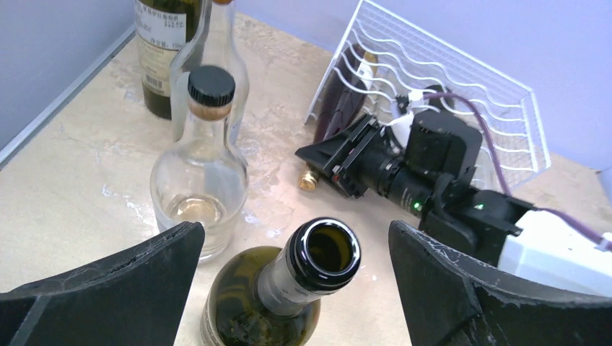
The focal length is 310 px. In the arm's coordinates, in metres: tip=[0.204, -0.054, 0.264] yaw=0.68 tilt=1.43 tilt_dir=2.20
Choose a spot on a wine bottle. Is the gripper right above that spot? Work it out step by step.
Wine bottle: pixel (287, 277)
Spot straight below the gripper: (232, 319)
Offset right in the picture ~ -0.006 m (as if seen from straight overhead; perspective puts the point's pixel right of the landing spot)
Offset up in the picture ~ -0.028 m (as if seen from straight overhead; perspective puts the point's pixel above the landing spot)
Picture right, in the arm's axes = (cos(yaw), sin(yaw)) = (cos(0.68), sin(0.68)) = (0.778, 0.629)
Picture up, in the arm's axes = (-sin(yaw), cos(yaw)) = (-0.629, 0.778)
Move = offset right * picture right + offset up * picture up = -0.006 * (0.778, 0.629) + (-0.028) * (-0.629, 0.778) = (0.013, -0.026) m
New position = tip + move = (0.204, -0.054) + (0.013, -0.026) = (0.217, -0.080) m
Distance to move = sqrt(0.013**2 + (-0.026)**2) = 0.029 m
Lined up (within 0.02 m)? 0.029 >= 0.02, so no
